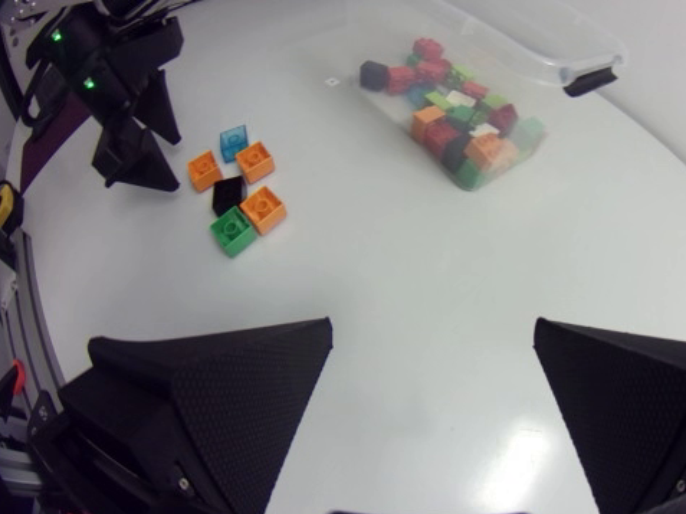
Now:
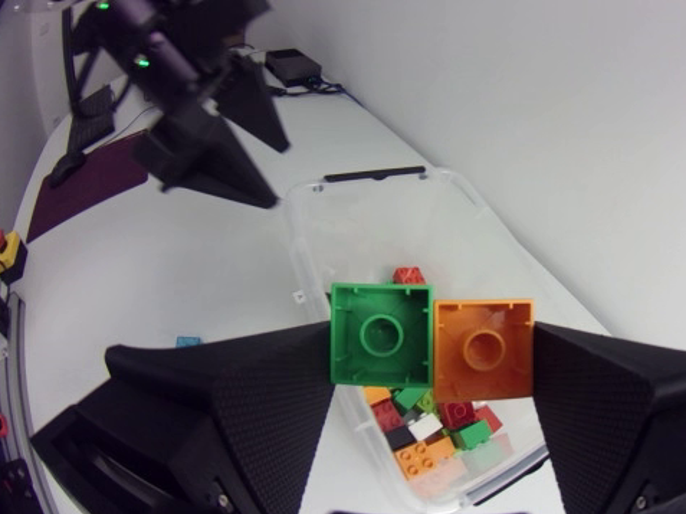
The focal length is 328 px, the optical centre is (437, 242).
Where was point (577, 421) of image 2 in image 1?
on the gripper
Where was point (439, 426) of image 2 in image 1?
[493, 129]
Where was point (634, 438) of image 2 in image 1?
on the gripper
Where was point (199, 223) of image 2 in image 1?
[211, 71]
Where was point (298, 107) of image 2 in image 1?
out of view
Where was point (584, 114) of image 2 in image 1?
out of view
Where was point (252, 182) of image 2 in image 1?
moved
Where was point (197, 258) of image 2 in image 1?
[219, 89]
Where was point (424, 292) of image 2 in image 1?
moved
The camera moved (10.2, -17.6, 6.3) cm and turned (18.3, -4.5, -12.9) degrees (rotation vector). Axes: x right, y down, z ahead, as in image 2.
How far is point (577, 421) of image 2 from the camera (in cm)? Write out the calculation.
Same point in image 1: it moves with the camera, so can't triangulate
Estimated depth ≈ 6.7 cm
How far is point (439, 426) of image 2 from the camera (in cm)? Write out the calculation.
Same point in image 1: (493, 129)
Lens distortion: too large to triangulate
Estimated depth ≈ 29.2 cm
